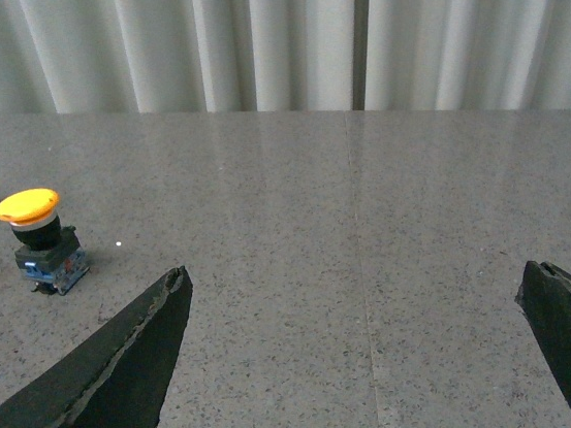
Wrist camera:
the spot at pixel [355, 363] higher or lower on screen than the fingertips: lower
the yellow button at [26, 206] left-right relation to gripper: left
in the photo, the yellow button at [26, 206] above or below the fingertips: above
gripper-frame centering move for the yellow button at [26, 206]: left by 0.21m / down by 0.08m
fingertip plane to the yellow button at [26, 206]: 0.16m
